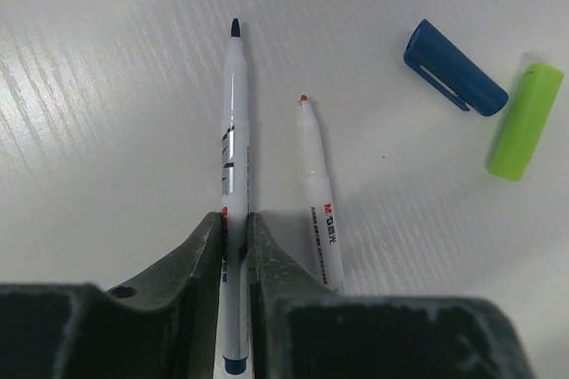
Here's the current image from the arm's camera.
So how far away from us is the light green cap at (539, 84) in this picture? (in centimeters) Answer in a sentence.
The light green cap at (539, 84) has a depth from the camera of 13.5 centimeters.
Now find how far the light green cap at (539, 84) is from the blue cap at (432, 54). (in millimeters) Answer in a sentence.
The real-world distance between the blue cap at (432, 54) and the light green cap at (539, 84) is approximately 40 millimeters.
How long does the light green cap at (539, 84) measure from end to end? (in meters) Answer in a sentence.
The true length of the light green cap at (539, 84), not its pixel size, is 0.041 meters.
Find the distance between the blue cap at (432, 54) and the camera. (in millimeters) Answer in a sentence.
Seen from the camera, the blue cap at (432, 54) lies at a depth of 133 millimeters.
